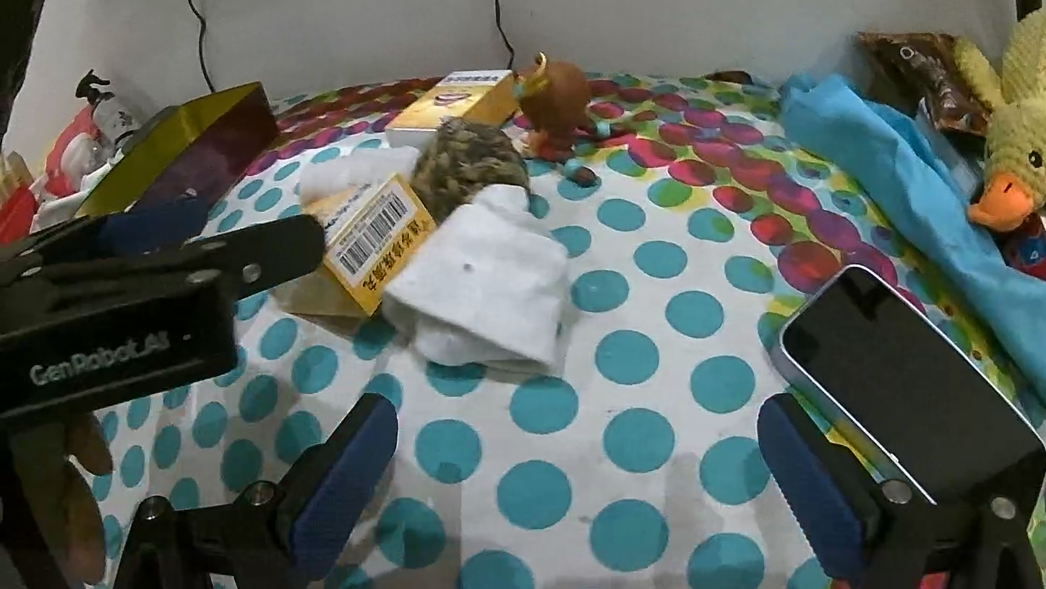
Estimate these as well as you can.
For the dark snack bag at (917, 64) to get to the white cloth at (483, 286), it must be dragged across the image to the left.
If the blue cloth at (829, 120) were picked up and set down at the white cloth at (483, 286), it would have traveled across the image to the left.
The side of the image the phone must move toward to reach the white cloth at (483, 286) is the left.
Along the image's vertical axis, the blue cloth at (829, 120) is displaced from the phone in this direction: up.
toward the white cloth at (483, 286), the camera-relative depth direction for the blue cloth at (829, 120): closer
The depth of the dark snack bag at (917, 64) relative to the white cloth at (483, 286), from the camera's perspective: farther.
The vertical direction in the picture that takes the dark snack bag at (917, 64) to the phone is down.
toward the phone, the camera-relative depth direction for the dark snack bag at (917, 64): closer
